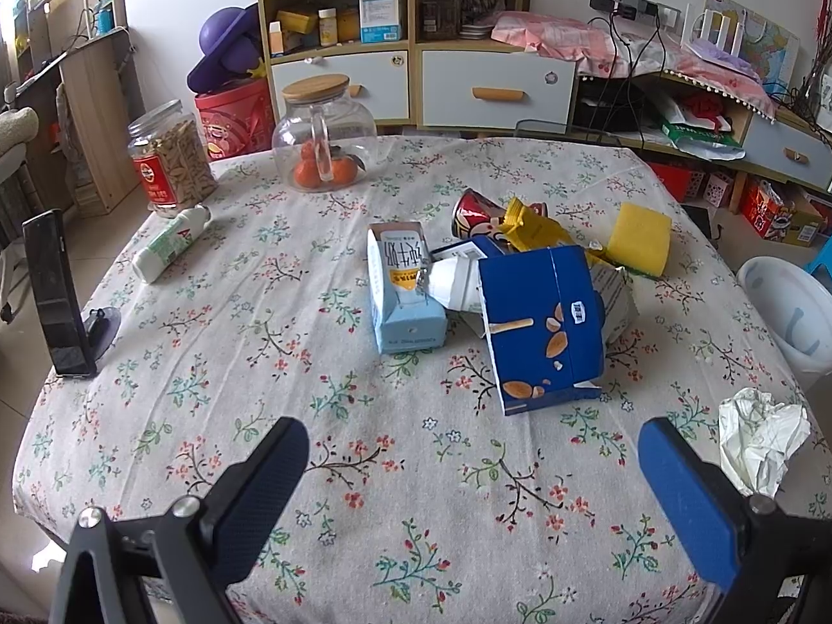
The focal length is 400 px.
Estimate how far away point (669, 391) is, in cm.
27.0
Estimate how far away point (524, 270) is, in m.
0.242
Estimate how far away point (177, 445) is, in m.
0.211
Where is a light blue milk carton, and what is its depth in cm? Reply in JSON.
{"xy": [403, 290], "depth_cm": 28.8}
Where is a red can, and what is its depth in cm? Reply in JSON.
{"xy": [477, 213], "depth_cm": 34.9}
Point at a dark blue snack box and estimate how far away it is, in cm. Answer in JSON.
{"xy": [541, 328], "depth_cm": 24.1}
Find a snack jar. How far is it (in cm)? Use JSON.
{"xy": [169, 161], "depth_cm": 37.0}
